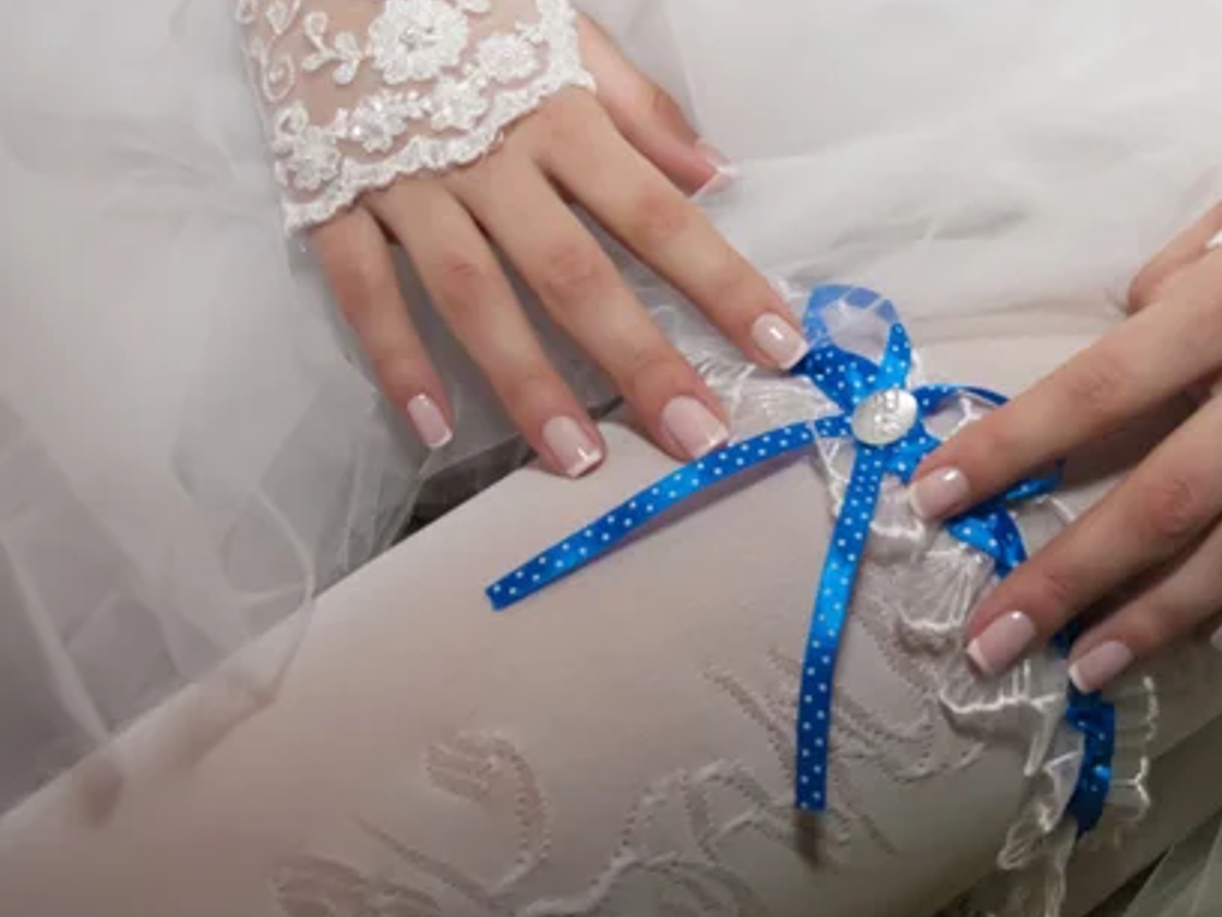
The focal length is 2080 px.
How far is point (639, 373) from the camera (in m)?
0.492
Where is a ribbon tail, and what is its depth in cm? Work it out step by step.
Pixel: (834, 627)
Edge pixels: (801, 810), (864, 451)
Apparent size = sqrt((864 - 801)**2 + (810 - 451)**2) = 364 px
Real size ~ 8.2 cm
Depth = focal length * real size / apparent size = 2080 * 8.2 / 364 = 46.9 cm
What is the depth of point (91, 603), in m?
0.482
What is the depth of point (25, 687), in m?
0.476
